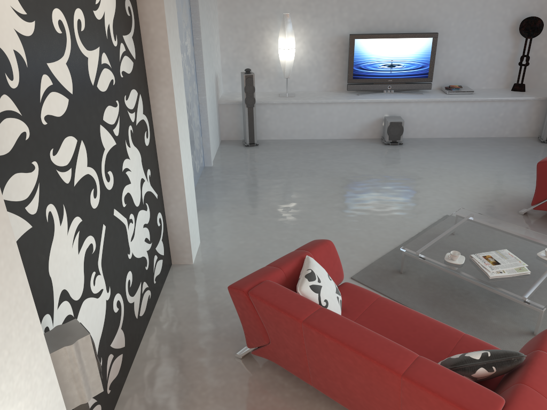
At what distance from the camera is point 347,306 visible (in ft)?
10.6

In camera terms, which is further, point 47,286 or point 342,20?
point 342,20

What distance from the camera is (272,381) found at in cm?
315

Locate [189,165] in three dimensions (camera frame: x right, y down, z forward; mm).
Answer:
(-764, -364, 4328)

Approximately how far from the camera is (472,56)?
25.1ft

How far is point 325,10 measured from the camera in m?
7.43

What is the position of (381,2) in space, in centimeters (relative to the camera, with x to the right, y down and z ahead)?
(167, -315, 735)

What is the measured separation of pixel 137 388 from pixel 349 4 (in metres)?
6.43

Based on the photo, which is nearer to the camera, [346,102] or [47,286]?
[47,286]

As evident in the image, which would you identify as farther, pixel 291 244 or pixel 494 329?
pixel 291 244

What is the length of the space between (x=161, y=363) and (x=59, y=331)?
57.6 inches

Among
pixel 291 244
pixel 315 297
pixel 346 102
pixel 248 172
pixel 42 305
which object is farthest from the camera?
pixel 346 102

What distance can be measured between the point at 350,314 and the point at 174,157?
1.94 metres

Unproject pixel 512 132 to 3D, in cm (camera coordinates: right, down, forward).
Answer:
(382, -117, 759)

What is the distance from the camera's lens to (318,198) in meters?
5.68

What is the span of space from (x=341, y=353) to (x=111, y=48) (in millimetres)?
2271

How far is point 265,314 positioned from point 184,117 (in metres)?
2.06

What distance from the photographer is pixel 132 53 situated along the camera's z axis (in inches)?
132

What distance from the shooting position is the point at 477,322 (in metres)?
3.62

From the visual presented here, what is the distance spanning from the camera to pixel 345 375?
254 cm

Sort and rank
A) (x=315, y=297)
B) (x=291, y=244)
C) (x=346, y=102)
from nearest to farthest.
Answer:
1. (x=315, y=297)
2. (x=291, y=244)
3. (x=346, y=102)

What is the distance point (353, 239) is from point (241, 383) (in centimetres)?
212

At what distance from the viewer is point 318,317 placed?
2602 mm
